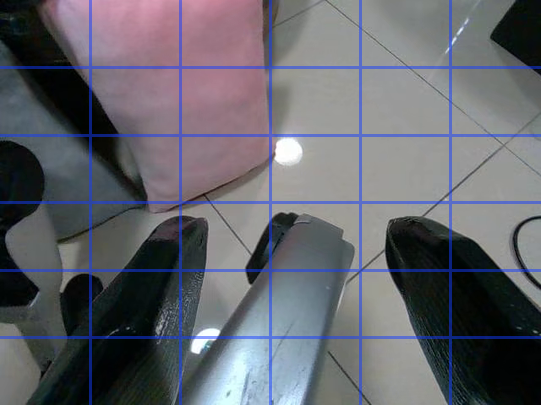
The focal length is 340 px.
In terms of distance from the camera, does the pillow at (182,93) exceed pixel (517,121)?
No.
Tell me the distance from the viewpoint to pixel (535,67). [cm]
About 83.5 cm.
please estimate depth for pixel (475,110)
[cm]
About 79.1 cm.
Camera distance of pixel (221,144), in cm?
About 54.4 cm.
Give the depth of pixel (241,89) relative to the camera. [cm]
About 48.1 cm.
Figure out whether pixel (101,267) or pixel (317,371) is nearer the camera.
Pixel (317,371).
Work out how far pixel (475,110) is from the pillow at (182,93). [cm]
About 69.3 cm.
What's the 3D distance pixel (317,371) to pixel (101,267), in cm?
About 52.7 cm.
